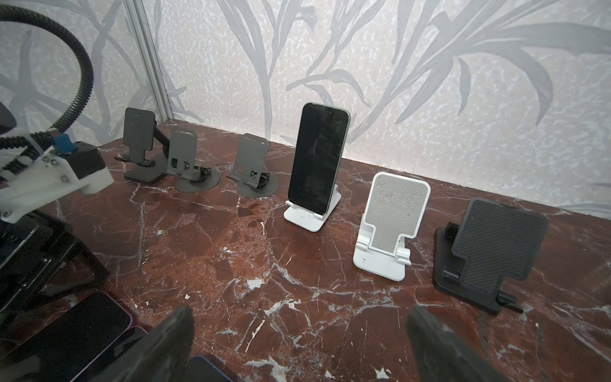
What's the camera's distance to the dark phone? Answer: roughly 31.4 cm
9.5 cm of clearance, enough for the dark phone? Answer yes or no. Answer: yes
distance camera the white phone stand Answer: roughly 34.6 cm
